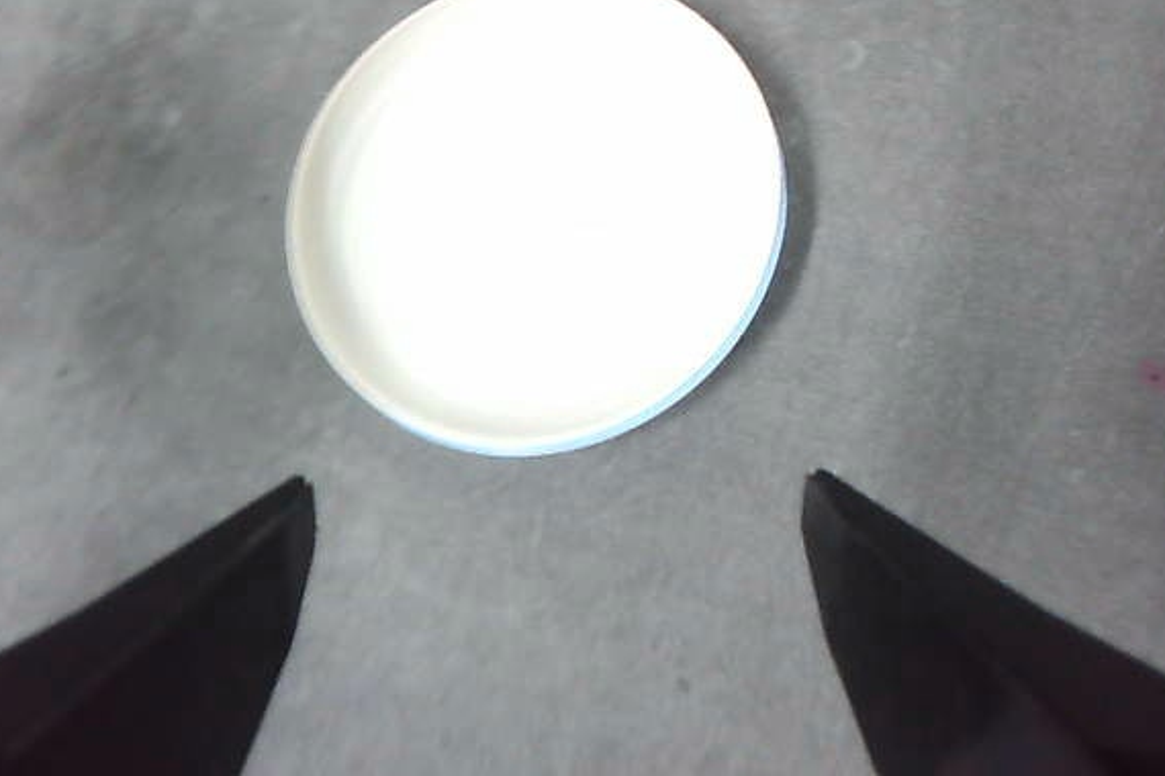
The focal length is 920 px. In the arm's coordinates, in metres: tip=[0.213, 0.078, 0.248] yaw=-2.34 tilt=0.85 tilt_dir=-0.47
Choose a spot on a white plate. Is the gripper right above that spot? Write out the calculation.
White plate: at (538, 203)
Where the gripper would land: (760, 631)
Error right in the image: about -0.078 m
Error up in the image: about 0.172 m
Image right, in the arm's axes = (cos(yaw), sin(yaw)) = (cos(-2.34), sin(-2.34)) = (-0.696, -0.718)
Image up, in the arm's axes = (-sin(yaw), cos(yaw)) = (0.718, -0.696)
Move = error right * image right + error up * image up = -0.078 * (-0.696, -0.718) + 0.172 * (0.718, -0.696) = (0.178, -0.064) m
Target = tip + move = (0.213, 0.078) + (0.178, -0.064) = (0.391, 0.014) m
Distance to move = sqrt(0.178^2 + (-0.064)^2) = 0.189 m
Lined up (within 0.02 m)? 0.189 >= 0.02, so no
